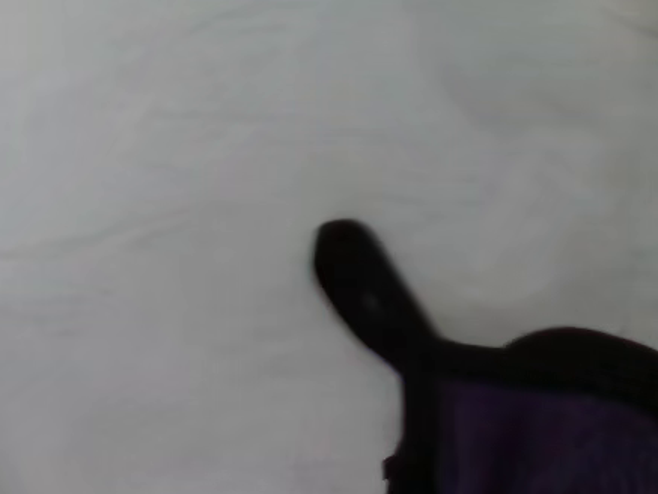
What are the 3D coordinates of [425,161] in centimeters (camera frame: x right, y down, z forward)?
(2.4, -2.1, 22.8)

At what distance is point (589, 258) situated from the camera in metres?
0.219

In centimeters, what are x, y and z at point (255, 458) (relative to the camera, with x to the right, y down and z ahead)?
(-1.7, 4.9, 21.3)

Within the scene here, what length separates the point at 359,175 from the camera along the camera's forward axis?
0.750 ft

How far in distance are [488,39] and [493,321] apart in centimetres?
7.2

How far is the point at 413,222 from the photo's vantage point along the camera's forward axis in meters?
0.224

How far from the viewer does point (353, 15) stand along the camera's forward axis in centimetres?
24.0

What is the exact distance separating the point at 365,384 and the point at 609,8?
0.371ft

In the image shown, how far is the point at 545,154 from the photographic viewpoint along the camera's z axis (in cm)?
22.6

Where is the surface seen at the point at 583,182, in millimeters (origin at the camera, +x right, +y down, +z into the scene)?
(61, -15, 223)

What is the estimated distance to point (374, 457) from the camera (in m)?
0.210

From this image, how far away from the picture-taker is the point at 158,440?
21.6cm

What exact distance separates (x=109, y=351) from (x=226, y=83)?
2.98 inches

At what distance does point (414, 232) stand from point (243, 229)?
4.3 cm

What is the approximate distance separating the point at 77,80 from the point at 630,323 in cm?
15.3

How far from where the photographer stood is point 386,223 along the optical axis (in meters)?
0.225

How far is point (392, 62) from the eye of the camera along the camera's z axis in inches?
9.26
